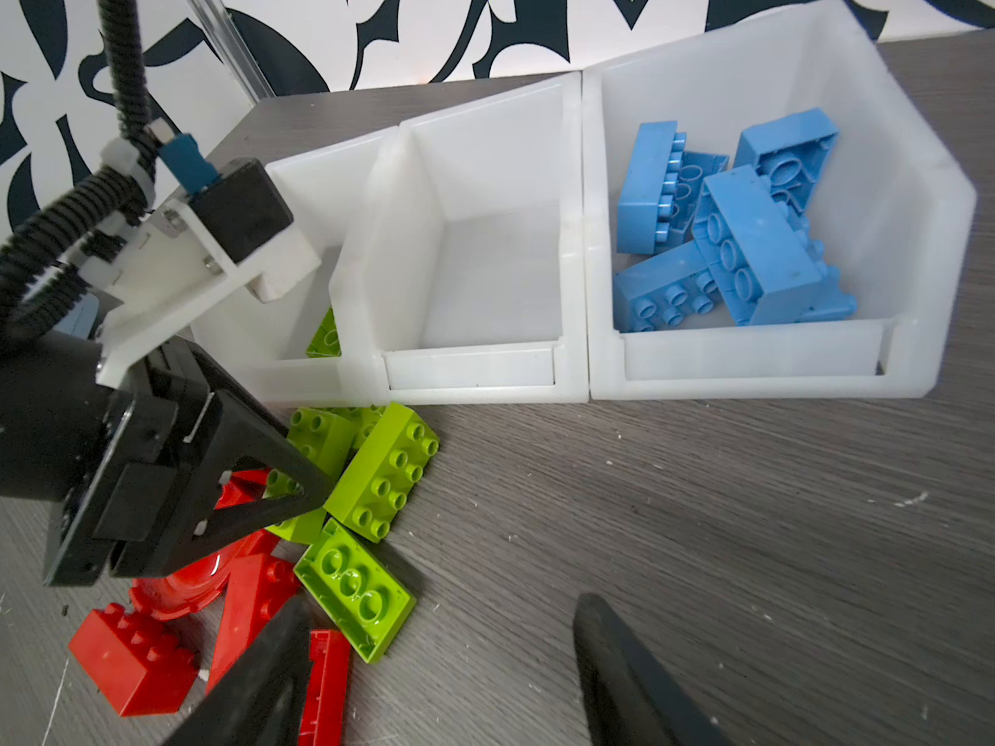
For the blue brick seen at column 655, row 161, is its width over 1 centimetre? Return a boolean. True
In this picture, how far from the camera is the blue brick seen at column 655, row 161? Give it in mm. 216 millimetres.
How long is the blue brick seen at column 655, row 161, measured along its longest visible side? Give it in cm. 7.0 centimetres.
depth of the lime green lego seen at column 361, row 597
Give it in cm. 20.3 centimetres.
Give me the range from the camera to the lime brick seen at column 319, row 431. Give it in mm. 227 millimetres.
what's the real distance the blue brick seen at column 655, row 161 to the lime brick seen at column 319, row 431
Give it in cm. 22.1 centimetres.
